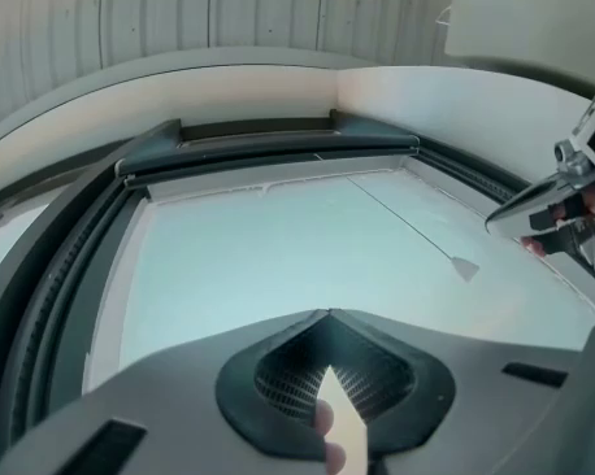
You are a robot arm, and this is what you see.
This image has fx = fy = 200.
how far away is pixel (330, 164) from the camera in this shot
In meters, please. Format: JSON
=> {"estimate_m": 0.494}
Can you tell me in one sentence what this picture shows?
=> A wide-angle close-up looks past a grey piece with a dark textured notch toward a pale, smooth surface in a dark frame, with a shiny silvery object off to the right and a ridged panel along the top.
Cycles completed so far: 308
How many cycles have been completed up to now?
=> 308 cycles
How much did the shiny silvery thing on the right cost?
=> Can't tell from a photo.
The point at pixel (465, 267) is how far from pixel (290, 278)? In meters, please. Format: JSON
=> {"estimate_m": 0.277}
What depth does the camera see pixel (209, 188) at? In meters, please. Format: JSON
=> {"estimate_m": 0.439}
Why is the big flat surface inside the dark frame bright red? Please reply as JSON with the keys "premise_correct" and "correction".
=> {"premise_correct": false, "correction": "The surface isn't bright red; it is a pale, whitish blue-green."}
